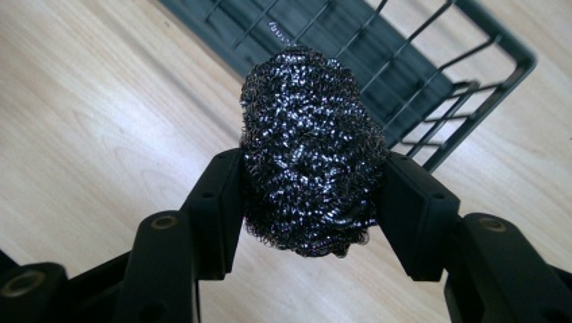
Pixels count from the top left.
Pixel x=409, y=113 has a depth from the camera of 20.3 centimetres.
From pixel x=409, y=113 to pixel x=432, y=160 it is 7.6 centimetres.
The depth gap between pixel x=432, y=160 and the farther pixel x=139, y=58 is 10.3 centimetres.
Pixel x=435, y=96 has a depth from the camera of 19.8 centimetres.
The distance from the camera to pixel x=101, y=244 comes out to 25.2 centimetres.
Relative to the camera, pixel x=493, y=222 sits at a depth of 6.9 centimetres.
